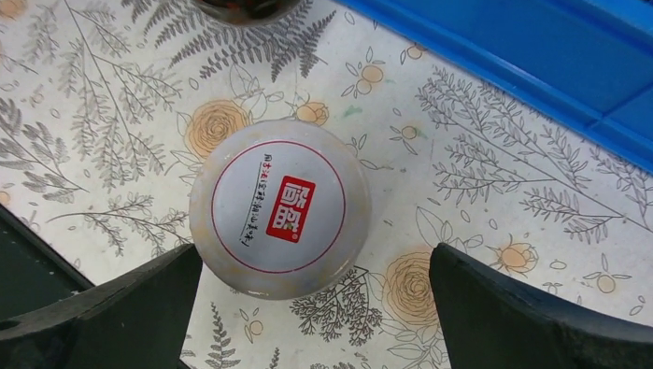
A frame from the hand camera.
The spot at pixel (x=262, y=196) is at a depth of 0.13 m.
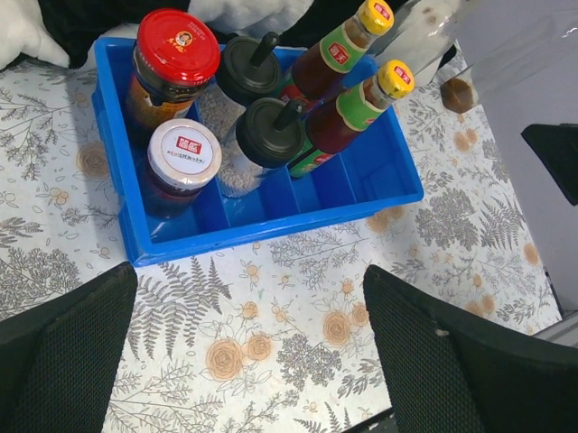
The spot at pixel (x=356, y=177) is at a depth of 0.55 m.
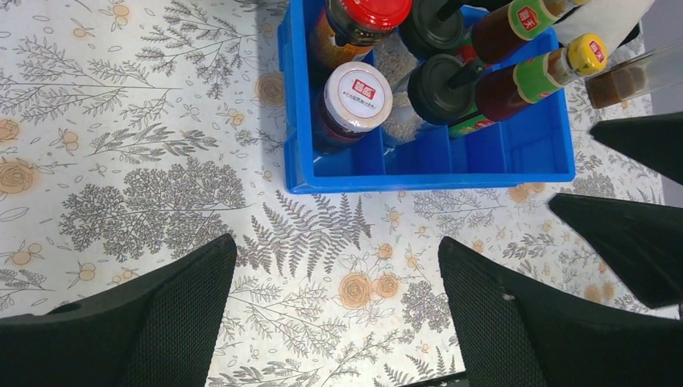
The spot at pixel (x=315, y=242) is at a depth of 0.38 m.
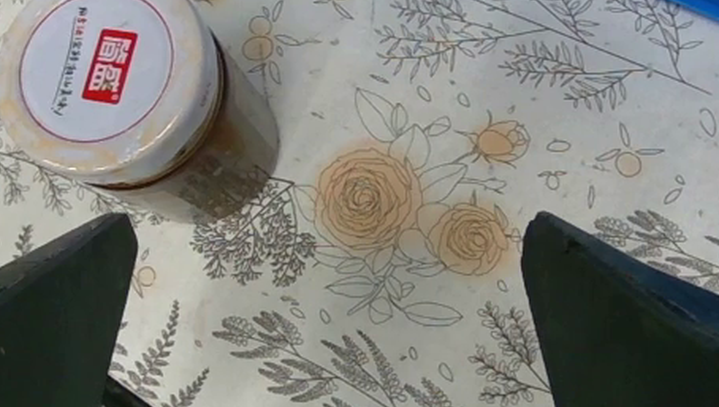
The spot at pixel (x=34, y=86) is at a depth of 0.18 m.
